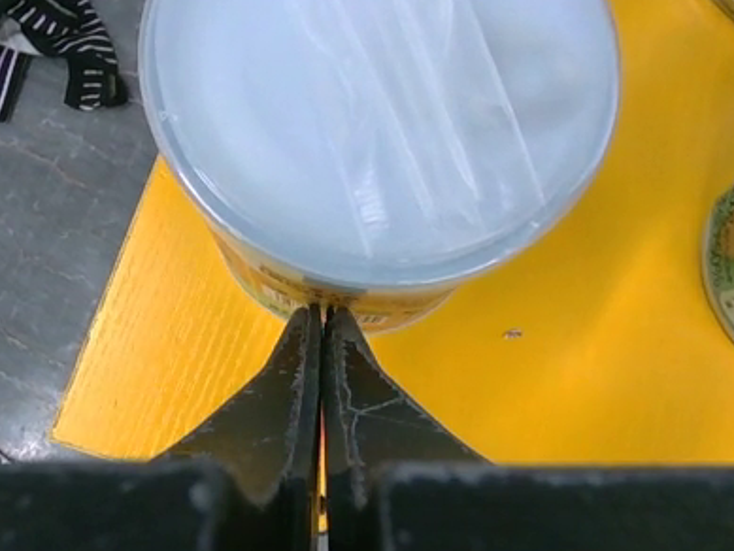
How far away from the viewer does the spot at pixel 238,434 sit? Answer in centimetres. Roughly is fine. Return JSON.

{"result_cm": 9}

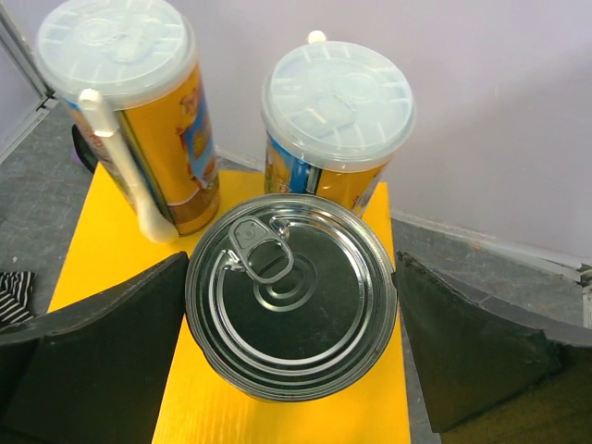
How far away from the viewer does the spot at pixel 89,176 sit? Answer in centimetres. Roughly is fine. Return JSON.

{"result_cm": 68}

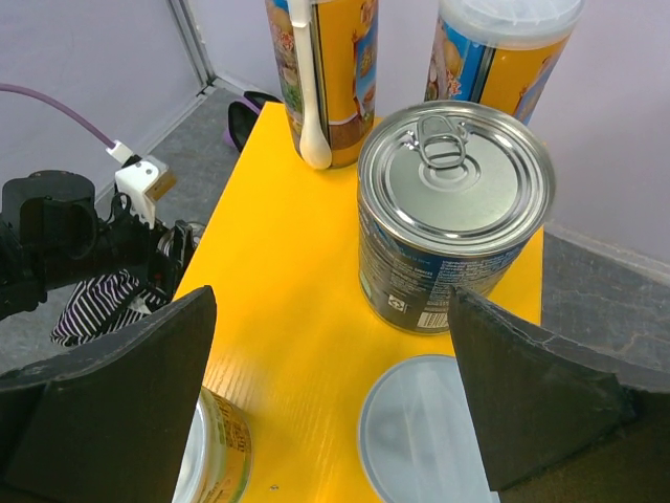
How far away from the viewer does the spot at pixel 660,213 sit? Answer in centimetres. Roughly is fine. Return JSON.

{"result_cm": 56}

